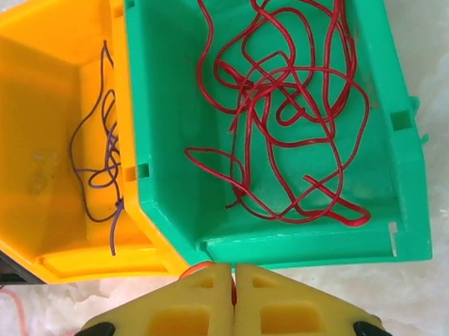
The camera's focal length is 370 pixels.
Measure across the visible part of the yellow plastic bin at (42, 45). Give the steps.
True span ≈ 18.0 cm
Opposite edges: (27, 2), (88, 279)
Span in the image = √((88 − 27)² + (279 − 2)²) = 284 px
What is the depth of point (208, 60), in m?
0.253
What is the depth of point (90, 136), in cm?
29.4
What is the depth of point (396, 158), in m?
0.134
